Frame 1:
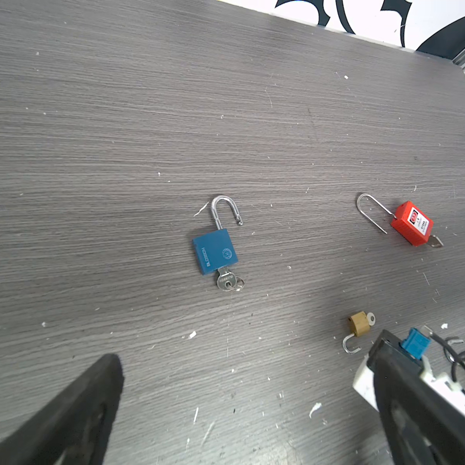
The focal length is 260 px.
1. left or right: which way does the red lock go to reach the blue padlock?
Left
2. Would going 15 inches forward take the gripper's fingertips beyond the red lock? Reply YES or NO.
YES
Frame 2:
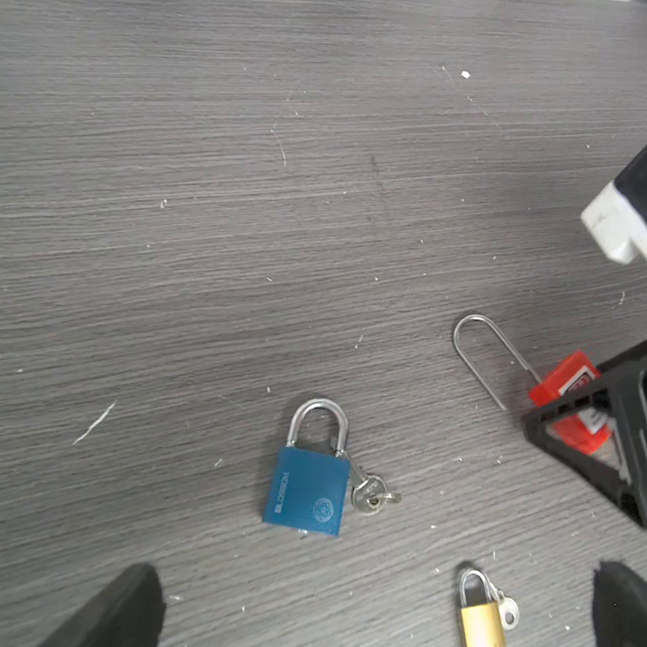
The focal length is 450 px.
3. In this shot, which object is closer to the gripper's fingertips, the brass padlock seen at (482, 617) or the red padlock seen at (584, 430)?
The brass padlock
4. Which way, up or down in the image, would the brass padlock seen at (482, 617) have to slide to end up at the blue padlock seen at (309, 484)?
Up
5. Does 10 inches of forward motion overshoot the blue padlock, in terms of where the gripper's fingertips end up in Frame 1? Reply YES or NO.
YES
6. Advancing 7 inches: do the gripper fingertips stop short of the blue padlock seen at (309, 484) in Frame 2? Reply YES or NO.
NO
